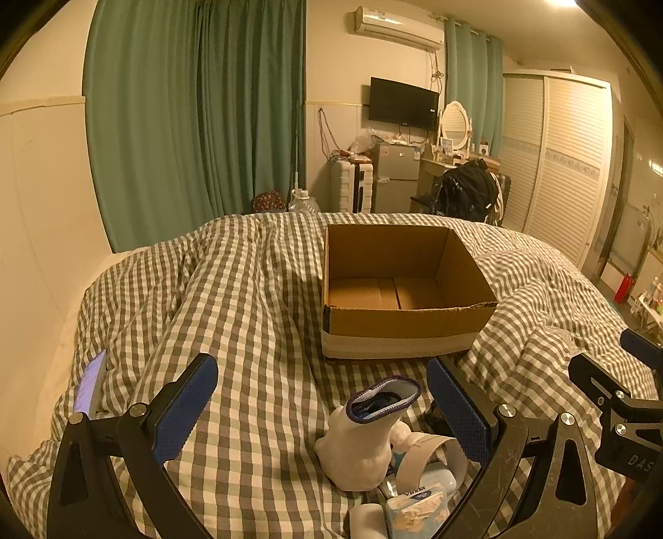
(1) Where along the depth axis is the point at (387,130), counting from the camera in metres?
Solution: 2.03
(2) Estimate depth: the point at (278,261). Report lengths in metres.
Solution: 0.44
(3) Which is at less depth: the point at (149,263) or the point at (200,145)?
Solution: point at (149,263)
